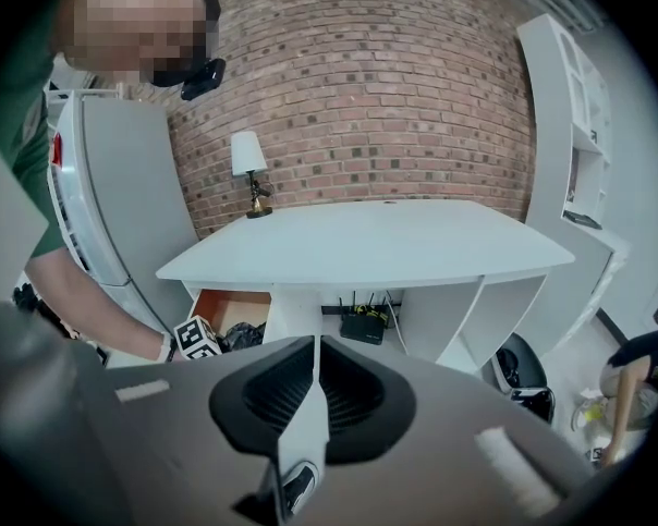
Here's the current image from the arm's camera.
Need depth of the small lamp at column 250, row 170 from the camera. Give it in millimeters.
577 mm
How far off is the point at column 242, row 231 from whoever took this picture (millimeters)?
554 mm
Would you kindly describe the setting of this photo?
It is an indoor room with a patterned wall and white furniture.
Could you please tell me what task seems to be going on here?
Someone seems to be reaching toward an open compartment on the left while holding a device with a black-and-white marker pattern.
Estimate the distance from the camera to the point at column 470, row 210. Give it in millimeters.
539 mm
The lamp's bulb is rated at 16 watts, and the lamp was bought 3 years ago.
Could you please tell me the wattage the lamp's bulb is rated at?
The lamp's bulb is rated at 16 watts.
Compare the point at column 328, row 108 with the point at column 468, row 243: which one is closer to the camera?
The point at column 468, row 243
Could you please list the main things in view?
In view are a white desk, a lamp, a brick wall, a white shelving unit, a fridge-like appliance, a black device with antennas, a dark bin, parts of people and a black gripper.
